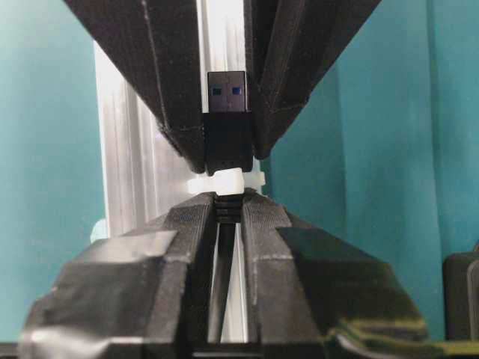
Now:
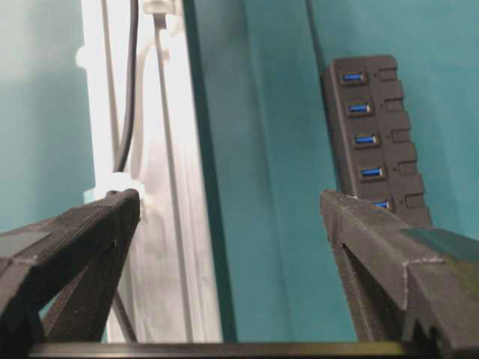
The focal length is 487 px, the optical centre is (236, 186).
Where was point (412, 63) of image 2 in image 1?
out of view
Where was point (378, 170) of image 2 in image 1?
out of view
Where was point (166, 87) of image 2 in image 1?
[229, 299]
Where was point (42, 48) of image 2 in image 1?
[43, 214]
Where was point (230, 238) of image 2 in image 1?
out of view
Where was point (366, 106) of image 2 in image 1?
out of view
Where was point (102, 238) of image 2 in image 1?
on the gripper
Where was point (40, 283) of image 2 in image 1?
on the gripper
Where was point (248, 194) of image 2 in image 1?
out of view
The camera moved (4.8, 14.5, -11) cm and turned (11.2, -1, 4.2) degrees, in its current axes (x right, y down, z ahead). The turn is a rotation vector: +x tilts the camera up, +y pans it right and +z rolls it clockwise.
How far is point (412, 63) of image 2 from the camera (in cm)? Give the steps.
Match in image 1: out of view, so can't triangulate
Estimated depth: about 33.6 cm
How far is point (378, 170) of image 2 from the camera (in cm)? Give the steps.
Match in image 1: out of view, so can't triangulate
Estimated depth: about 29.8 cm
